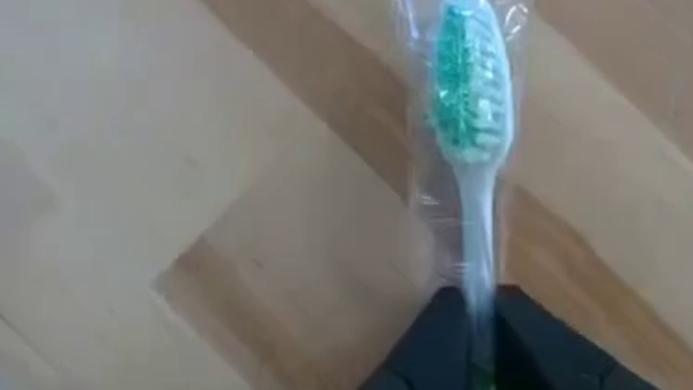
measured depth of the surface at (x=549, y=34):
3.1 inches
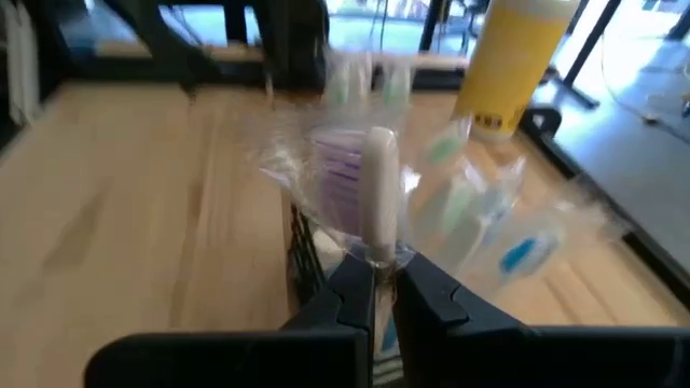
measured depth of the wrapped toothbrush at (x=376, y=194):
3.6 inches
